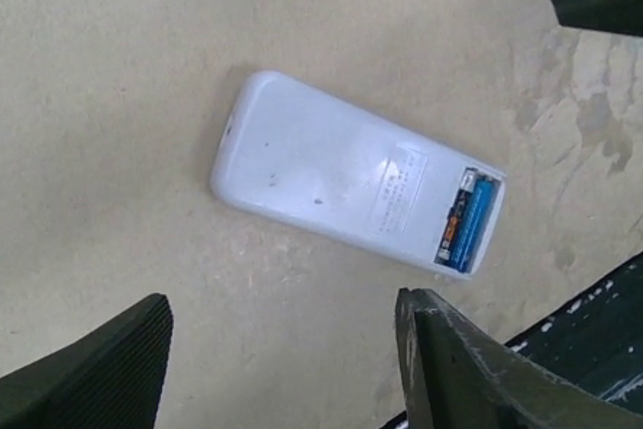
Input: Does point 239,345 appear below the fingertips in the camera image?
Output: Yep.
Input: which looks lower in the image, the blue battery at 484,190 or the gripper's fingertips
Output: The gripper's fingertips.
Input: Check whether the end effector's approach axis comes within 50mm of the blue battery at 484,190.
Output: Nope.
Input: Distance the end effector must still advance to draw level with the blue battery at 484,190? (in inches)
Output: 4.3in.
